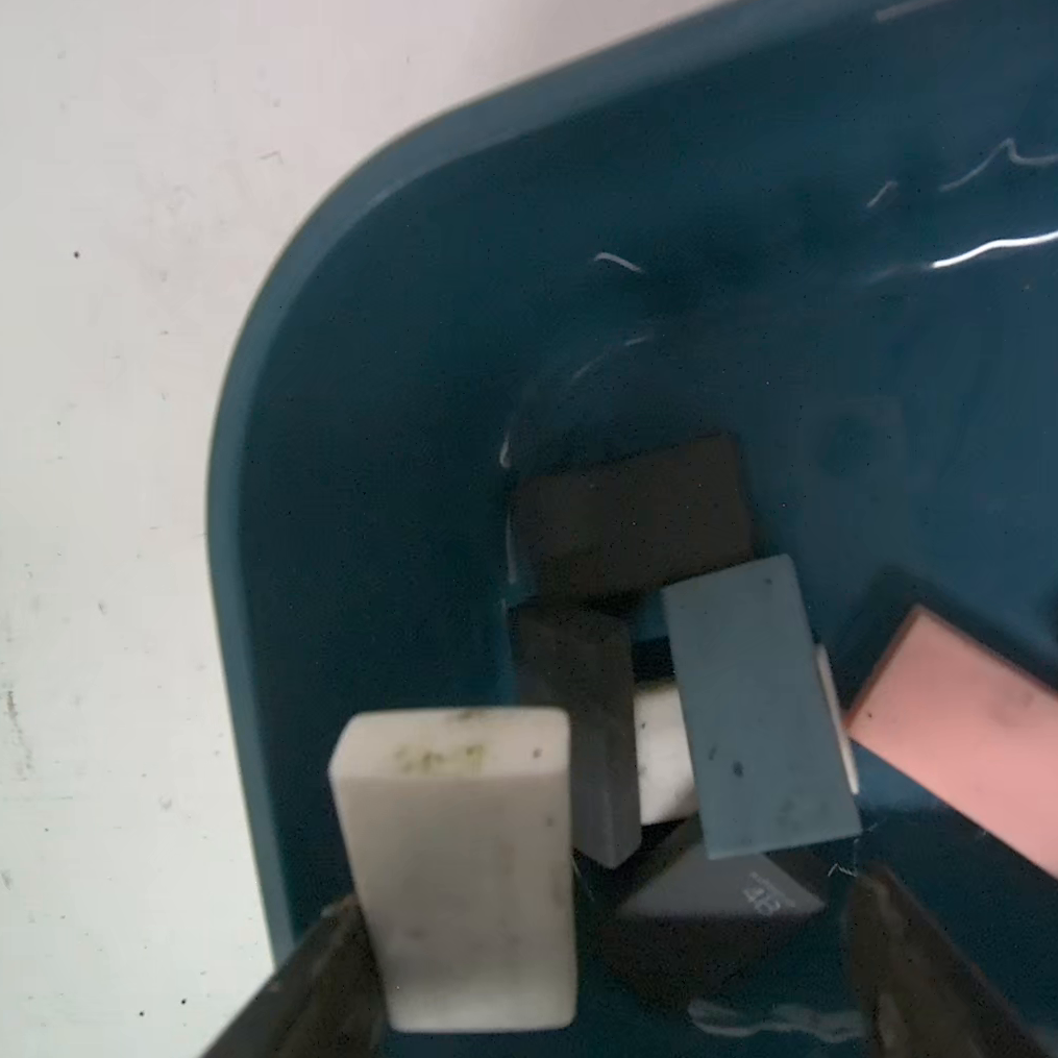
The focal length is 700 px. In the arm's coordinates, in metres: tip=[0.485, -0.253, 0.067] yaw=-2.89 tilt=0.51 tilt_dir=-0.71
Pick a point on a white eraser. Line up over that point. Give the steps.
White eraser: pixel (445, 781)
Going straight down, the gripper lands at: (692, 777)
Gap right in the picture ≈ -0.014 m
Gap up in the picture ≈ 0.023 m
Picture right, in the arm's axes = (cos(yaw), sin(yaw)) = (cos(-2.89), sin(-2.89)) = (-0.969, -0.249)
Picture up, in the arm's axes = (-sin(yaw), cos(yaw)) = (0.249, -0.969)
Move = gap right × picture right + gap up × picture up = -0.014 × (-0.969, -0.249) + 0.023 × (0.249, -0.969) = (0.019, -0.019) m
Target = tip + move = (0.485, -0.253) + (0.019, -0.019) = (0.504, -0.272) m
Length of the move = √(0.019² + (-0.019)²) = 0.027 m
Lined up already (within 0.02 m)? 0.027 ≥ 0.02, so no
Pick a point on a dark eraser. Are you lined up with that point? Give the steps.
Dark eraser: pixel (633, 524)
Going straight down, the gripper lands at: (692, 777)
Gap right in the picture ≈ -0.011 m
Gap up in the picture ≈ 0.045 m
Picture right, in the arm's axes = (cos(yaw), sin(yaw)) = (cos(-2.89), sin(-2.89)) = (-0.969, -0.249)
Picture up, in the arm's axes = (-sin(yaw), cos(yaw)) = (0.249, -0.969)
Move = gap right × picture right + gap up × picture up = -0.011 × (-0.969, -0.249) + 0.045 × (0.249, -0.969) = (0.022, -0.041) m
Target = tip + move = (0.485, -0.253) + (0.022, -0.041) = (0.507, -0.294) m
Length of the move = √(0.022² + (-0.041)²) = 0.047 m
Lined up (within 0.02 m)? 0.047 ≥ 0.02, so no
